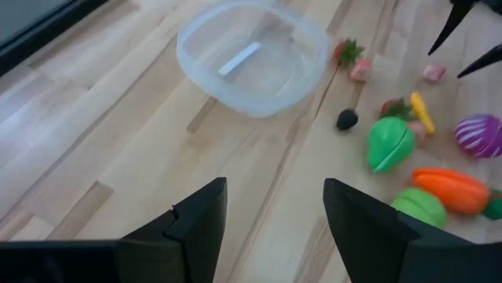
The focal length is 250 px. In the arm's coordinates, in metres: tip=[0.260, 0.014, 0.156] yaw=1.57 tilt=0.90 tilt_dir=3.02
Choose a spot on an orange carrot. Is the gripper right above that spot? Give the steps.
Orange carrot: pixel (451, 189)
Spot straight below the gripper: (240, 247)
Gap right in the image ≈ 0.217 m
Gap up in the image ≈ 0.056 m
Image right, in the arm's axes = (cos(yaw), sin(yaw)) = (cos(1.57), sin(1.57)) = (0.001, 1.000)
Image up, in the arm's axes = (-sin(yaw), cos(yaw)) = (-1.000, 0.001)
Move = gap right · image right + gap up · image up = 0.217 · (0.001, 1.000) + 0.056 · (-1.000, 0.001) = (-0.056, 0.217) m
Target = tip + move = (0.260, 0.014) + (-0.056, 0.217) = (0.204, 0.231) m
Distance to move = √((-0.056)² + 0.217²) = 0.224 m
Lined up (within 0.02 m)? 0.224 ≥ 0.02, so no
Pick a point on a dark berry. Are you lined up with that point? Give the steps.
Dark berry: pixel (347, 118)
Spot straight below the gripper: (240, 247)
Gap right in the image ≈ 0.123 m
Gap up in the image ≈ 0.145 m
Image right, in the arm's axes = (cos(yaw), sin(yaw)) = (cos(1.57), sin(1.57)) = (0.001, 1.000)
Image up, in the arm's axes = (-sin(yaw), cos(yaw)) = (-1.000, 0.001)
Move = gap right · image right + gap up · image up = 0.123 · (0.001, 1.000) + 0.145 · (-1.000, 0.001) = (-0.145, 0.123) m
Target = tip + move = (0.260, 0.014) + (-0.145, 0.123) = (0.115, 0.137) m
Distance to move = √((-0.145)² + 0.123²) = 0.190 m
Lined up (within 0.02 m)? 0.190 ≥ 0.02, so no
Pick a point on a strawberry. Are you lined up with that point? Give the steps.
Strawberry: pixel (345, 53)
Spot straight below the gripper: (240, 247)
Gap right in the image ≈ 0.140 m
Gap up in the image ≈ 0.257 m
Image right, in the arm's axes = (cos(yaw), sin(yaw)) = (cos(1.57), sin(1.57)) = (0.001, 1.000)
Image up, in the arm's axes = (-sin(yaw), cos(yaw)) = (-1.000, 0.001)
Move = gap right · image right + gap up · image up = 0.140 · (0.001, 1.000) + 0.257 · (-1.000, 0.001) = (-0.257, 0.140) m
Target = tip + move = (0.260, 0.014) + (-0.257, 0.140) = (0.003, 0.154) m
Distance to move = √((-0.257)² + 0.140²) = 0.293 m
Lined up (within 0.02 m)? 0.293 ≥ 0.02, so no
